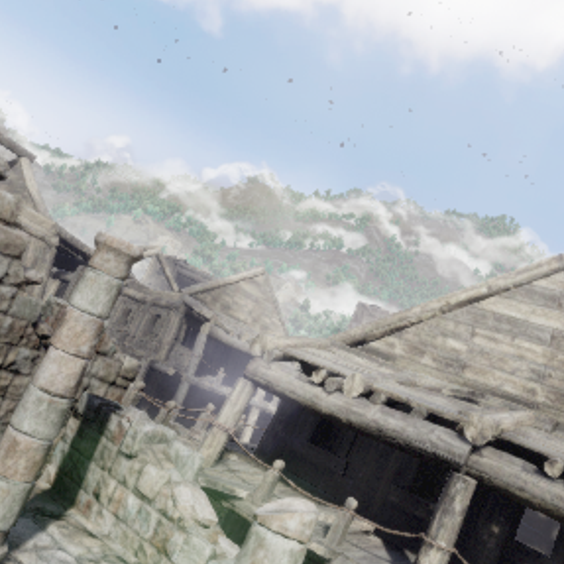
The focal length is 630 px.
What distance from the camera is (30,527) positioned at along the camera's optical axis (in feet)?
27.8

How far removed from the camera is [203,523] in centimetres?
896

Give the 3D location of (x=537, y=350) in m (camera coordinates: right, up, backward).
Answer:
(4.75, -1.30, -11.80)

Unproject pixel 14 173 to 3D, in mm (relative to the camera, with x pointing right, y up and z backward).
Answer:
(-11102, 4432, -25880)

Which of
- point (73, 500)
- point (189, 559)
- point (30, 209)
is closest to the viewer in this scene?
point (189, 559)

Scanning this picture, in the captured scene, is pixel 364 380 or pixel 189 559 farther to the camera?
pixel 364 380

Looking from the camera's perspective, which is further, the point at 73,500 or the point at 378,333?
the point at 378,333

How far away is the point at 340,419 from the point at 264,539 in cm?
561

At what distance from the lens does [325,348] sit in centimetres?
1354

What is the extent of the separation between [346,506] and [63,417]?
484 centimetres

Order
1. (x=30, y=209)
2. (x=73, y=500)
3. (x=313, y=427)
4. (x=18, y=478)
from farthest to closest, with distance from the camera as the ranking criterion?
1. (x=30, y=209)
2. (x=313, y=427)
3. (x=73, y=500)
4. (x=18, y=478)

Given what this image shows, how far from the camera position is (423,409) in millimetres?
10153

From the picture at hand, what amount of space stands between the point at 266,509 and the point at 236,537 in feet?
26.9

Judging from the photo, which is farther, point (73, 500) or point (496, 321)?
point (496, 321)

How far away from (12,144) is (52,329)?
18.0m

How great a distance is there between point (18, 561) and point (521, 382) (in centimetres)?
887

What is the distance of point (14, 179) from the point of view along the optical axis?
25.7 m

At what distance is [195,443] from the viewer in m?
14.7

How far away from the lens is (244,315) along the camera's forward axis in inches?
1241

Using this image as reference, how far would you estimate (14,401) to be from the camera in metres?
9.94

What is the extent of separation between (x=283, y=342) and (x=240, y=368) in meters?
18.7

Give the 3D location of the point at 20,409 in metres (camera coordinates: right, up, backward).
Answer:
(-3.02, -1.48, -7.18)

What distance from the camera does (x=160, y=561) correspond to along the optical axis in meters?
8.76
